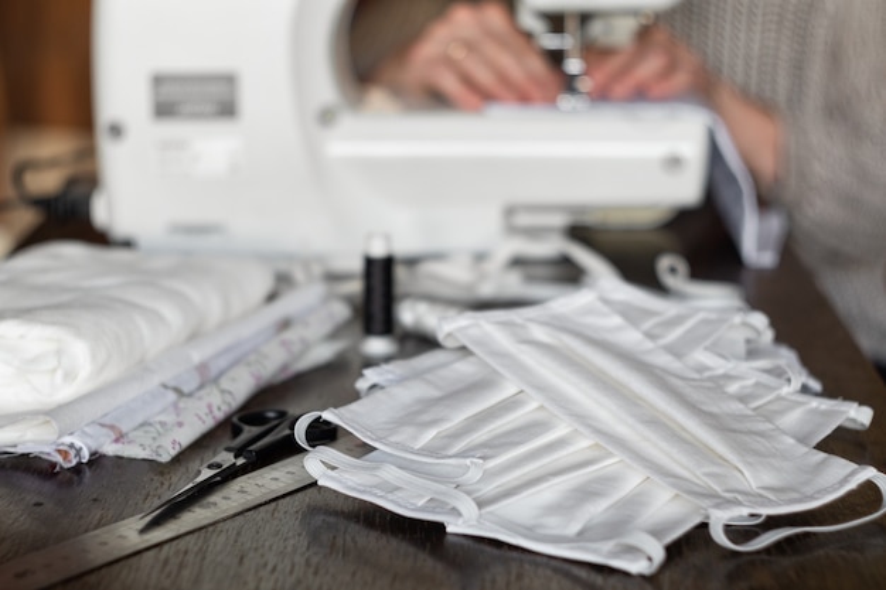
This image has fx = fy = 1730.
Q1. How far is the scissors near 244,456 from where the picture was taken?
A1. 71.8 centimetres

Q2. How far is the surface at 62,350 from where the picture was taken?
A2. 74.2 centimetres

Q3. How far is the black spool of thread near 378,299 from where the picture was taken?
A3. 88.2 centimetres

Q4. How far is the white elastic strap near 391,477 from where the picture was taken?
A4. 68.2 centimetres

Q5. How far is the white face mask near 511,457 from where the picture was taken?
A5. 69.9 centimetres

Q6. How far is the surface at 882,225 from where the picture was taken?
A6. 117.0 centimetres

